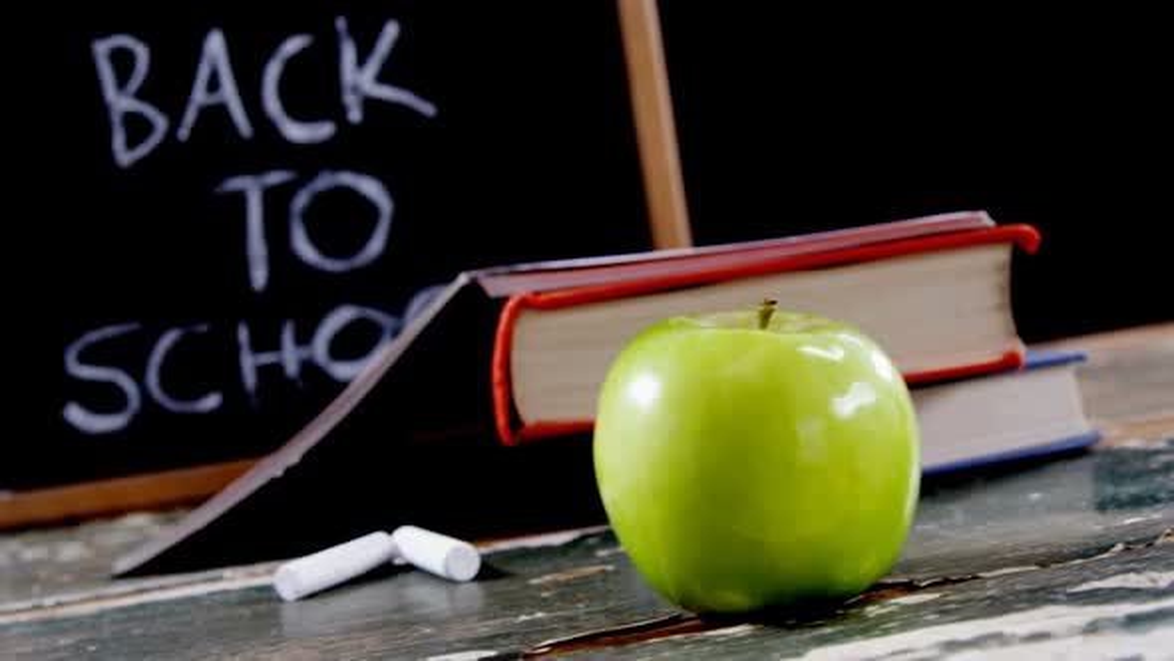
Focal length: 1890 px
Operator: Roughly how far is the stacked book @ (570, 349) from the white chalk stick @ (333, 566) in the actual scene, in cm? Round it.
Robot: ~9 cm
Operator: Which is farther away in this picture, the stacked book @ (570, 349) or the green apple @ (755, 456)?
Robot: the stacked book
Operator: camera to the spot at (281, 341) distance pls
[cm] Round it.
Robot: ~70 cm
Operator: how far away is the white chalk stick @ (333, 566) from the camera in this shot
[cm] Round it.
Robot: ~52 cm
Operator: How far off is the spot at (729, 526) from whoever took this picture, in cm? Round it.
Robot: ~43 cm
Operator: How far is the spot at (944, 88) from where the picture was taken, in cm? Round it.
Robot: ~73 cm
Operator: How far back from the lens is the spot at (66, 466), in cm? Round it.
Robot: ~69 cm
Operator: dist the spot at (944, 88) to the spot at (729, 526), in cm? Round it.
Robot: ~35 cm
